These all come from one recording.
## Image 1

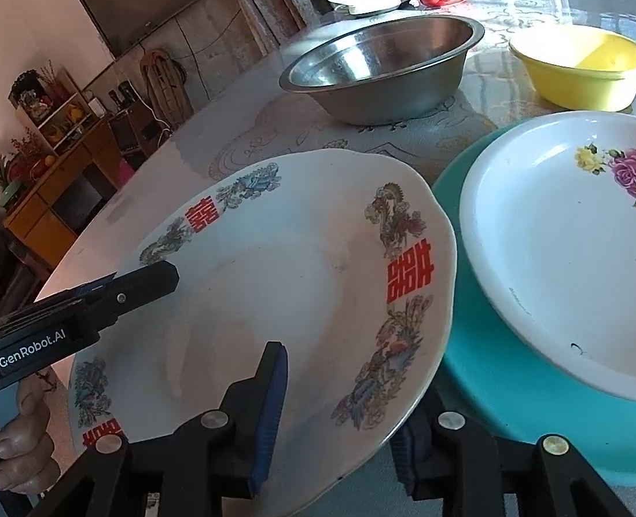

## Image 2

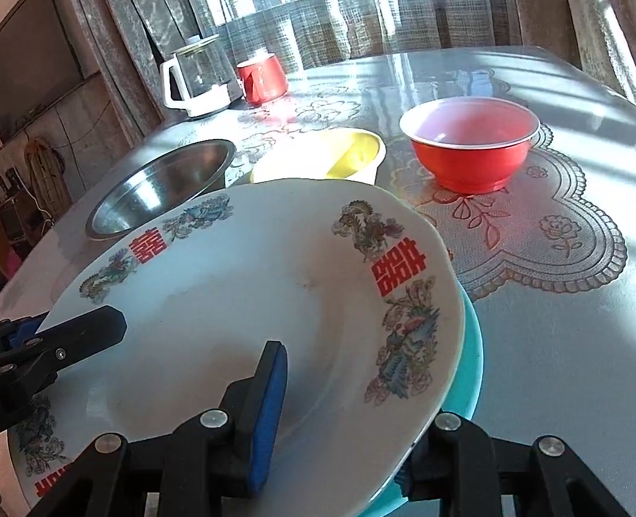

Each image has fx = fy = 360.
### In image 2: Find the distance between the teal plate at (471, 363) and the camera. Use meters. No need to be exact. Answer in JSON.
{"estimate_m": 0.15}

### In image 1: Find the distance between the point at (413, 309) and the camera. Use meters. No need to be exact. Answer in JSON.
{"estimate_m": 0.10}

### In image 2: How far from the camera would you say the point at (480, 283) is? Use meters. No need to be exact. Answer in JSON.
{"estimate_m": 0.20}

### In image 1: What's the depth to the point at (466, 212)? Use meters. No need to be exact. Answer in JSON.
{"estimate_m": 0.13}

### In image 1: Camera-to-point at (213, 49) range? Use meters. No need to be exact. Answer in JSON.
{"estimate_m": 1.44}

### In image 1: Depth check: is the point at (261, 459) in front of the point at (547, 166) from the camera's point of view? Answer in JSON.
{"estimate": true}

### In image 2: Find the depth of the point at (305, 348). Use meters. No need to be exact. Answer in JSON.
{"estimate_m": 0.14}

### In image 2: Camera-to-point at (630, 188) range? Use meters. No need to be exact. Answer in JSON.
{"estimate_m": 0.21}

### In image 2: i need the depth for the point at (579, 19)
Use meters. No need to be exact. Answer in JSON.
{"estimate_m": 0.56}

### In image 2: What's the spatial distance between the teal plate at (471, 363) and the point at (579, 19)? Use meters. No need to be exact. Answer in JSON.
{"estimate_m": 0.97}

